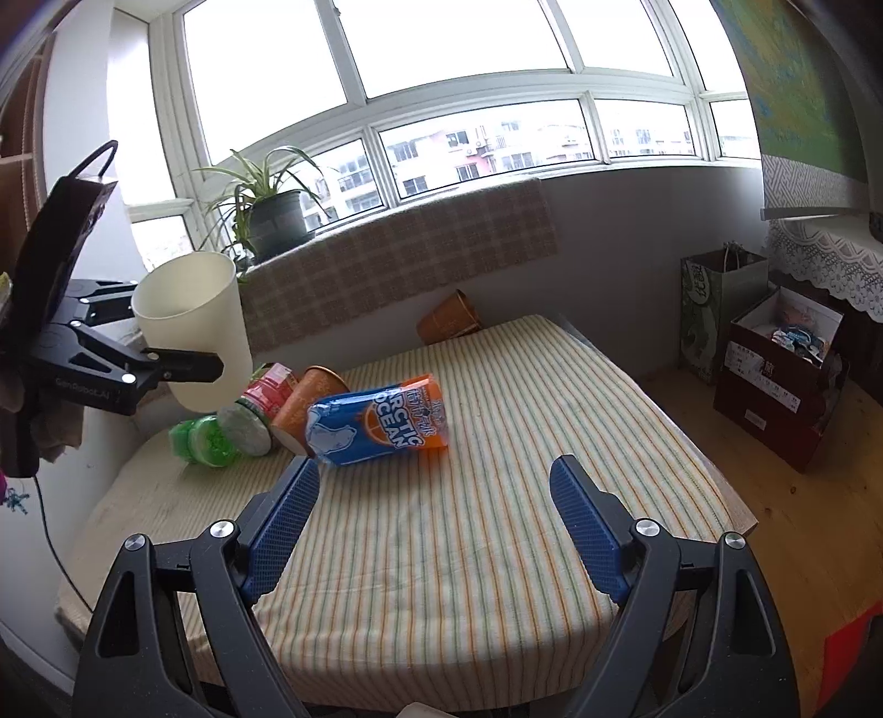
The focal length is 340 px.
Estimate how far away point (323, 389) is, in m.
0.346
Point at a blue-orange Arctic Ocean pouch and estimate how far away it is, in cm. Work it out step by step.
Location: (381, 422)
Opposite edges: (369, 390), (381, 456)
Span in the image = sqrt((381 - 369)**2 + (456 - 390)**2) = 67 px
Actual span ~ 5.9 cm
Distance from the camera = focal length * actual span / span in the image = 340 * 5.9 / 67 = 29.9 cm
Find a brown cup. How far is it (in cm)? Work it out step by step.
Location: (450, 317)
Opposite edges: (418, 336), (473, 307)
Span in the image = sqrt((473 - 418)**2 + (336 - 307)**2) = 62 px
Actual span ~ 9.1 cm
Distance from the camera = focal length * actual span / span in the image = 340 * 9.1 / 62 = 49.9 cm
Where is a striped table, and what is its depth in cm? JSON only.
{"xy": [497, 497], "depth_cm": 23.4}
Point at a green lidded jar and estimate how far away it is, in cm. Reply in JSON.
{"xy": [207, 439], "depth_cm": 33.8}
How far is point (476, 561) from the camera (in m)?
0.192
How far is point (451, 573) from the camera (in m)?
0.190
